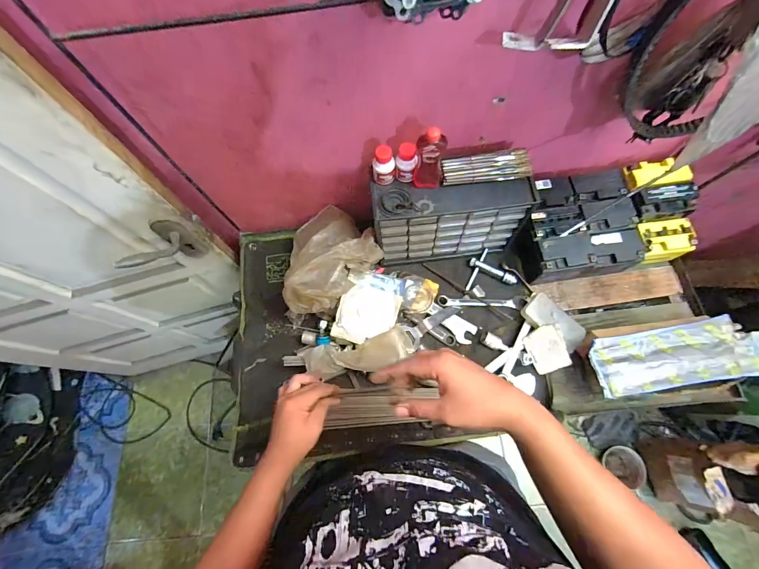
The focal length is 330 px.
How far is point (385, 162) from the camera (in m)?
0.58
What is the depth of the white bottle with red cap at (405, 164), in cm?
59.4
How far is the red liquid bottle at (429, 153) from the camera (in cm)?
56.2
